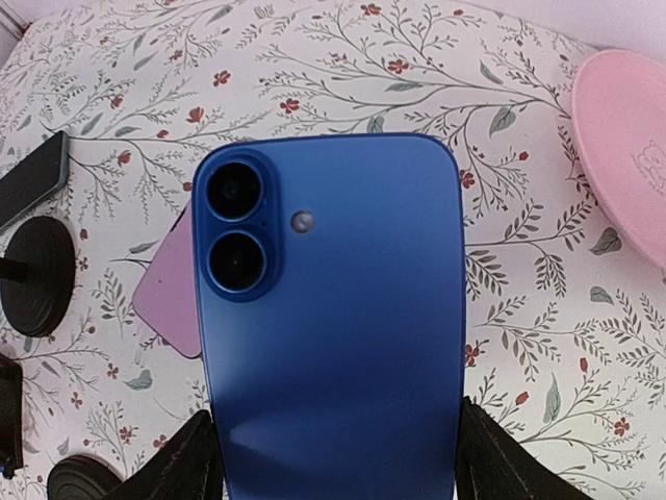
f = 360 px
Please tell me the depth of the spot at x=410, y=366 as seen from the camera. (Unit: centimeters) Maybe 8.6 centimeters.
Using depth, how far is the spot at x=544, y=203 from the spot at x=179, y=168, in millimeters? My estimate is 268 millimeters.
